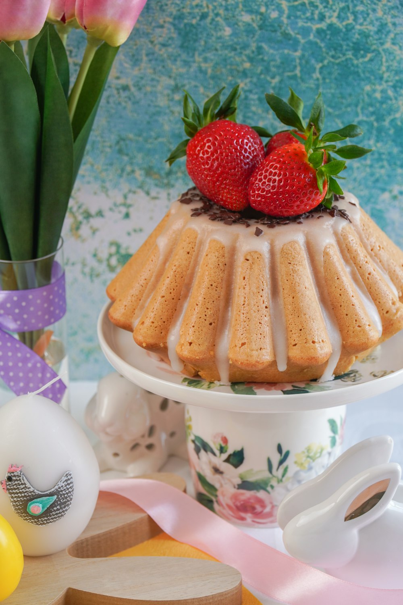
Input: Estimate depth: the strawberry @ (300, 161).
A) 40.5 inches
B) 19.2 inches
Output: B
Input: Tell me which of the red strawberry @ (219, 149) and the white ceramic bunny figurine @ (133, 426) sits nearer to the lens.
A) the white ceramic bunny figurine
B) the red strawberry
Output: B
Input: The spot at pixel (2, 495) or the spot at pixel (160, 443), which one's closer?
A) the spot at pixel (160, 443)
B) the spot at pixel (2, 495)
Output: B
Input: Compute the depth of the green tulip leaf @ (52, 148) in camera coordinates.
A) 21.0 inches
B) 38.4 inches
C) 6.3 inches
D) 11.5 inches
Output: A
